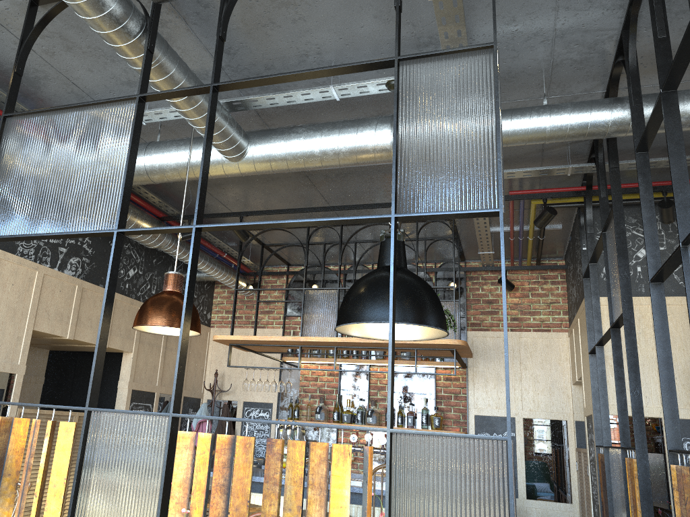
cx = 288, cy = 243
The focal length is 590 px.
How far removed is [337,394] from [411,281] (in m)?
4.28

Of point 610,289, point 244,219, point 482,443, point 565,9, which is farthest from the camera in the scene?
point 244,219

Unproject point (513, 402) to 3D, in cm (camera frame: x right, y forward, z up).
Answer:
(232, 611, -164)

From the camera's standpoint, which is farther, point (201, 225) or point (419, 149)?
point (201, 225)

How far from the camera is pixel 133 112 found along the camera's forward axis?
2465 mm

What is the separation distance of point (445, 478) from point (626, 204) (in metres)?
3.94

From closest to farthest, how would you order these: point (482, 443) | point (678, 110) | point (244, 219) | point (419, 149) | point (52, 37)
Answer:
point (482, 443), point (419, 149), point (678, 110), point (52, 37), point (244, 219)

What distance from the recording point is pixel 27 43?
283 centimetres

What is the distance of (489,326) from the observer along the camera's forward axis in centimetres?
642

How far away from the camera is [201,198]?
2220 millimetres

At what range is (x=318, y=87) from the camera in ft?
10.7

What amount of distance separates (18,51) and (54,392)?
522 cm

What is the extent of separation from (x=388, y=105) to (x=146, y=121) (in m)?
1.51

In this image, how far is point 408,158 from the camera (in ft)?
6.49

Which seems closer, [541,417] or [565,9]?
[565,9]

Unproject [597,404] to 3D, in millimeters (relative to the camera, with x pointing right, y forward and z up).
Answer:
(2274, 4369, -1186)

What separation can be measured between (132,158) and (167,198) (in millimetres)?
3082

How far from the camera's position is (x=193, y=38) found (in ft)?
10.2

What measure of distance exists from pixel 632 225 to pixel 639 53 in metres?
2.10

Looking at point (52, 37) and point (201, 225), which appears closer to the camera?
point (201, 225)

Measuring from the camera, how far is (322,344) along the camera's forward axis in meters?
5.39

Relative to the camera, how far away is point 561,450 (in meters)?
5.84

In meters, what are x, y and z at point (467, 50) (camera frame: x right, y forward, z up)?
(0.61, 2.02, 0.65)
